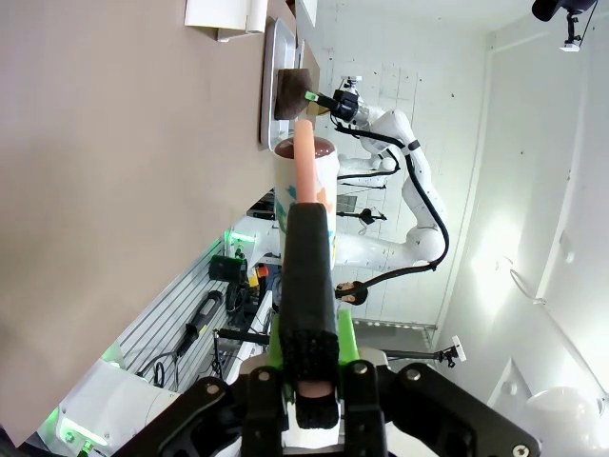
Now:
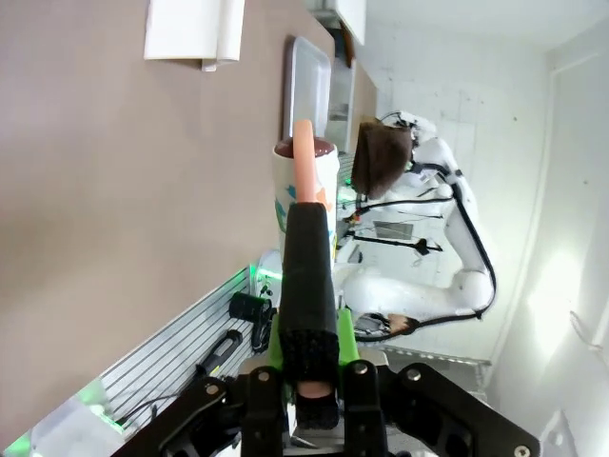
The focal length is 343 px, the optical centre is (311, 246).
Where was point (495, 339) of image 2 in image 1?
[439, 303]
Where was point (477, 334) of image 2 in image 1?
[422, 299]
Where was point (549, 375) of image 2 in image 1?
[497, 332]
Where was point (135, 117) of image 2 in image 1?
[177, 74]
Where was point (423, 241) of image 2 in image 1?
[368, 211]
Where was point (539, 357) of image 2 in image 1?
[484, 316]
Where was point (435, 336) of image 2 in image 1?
[382, 303]
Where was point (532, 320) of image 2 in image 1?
[475, 282]
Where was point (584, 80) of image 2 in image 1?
[522, 58]
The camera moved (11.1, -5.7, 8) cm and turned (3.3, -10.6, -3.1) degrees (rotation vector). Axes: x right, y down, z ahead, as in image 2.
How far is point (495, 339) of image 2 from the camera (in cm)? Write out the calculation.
Same point in image 1: (439, 303)
Lens distortion: too large to triangulate
Depth: about 382.5 cm
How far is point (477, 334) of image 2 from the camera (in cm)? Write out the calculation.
Same point in image 1: (422, 299)
Lens distortion: too large to triangulate
Depth: about 391.8 cm
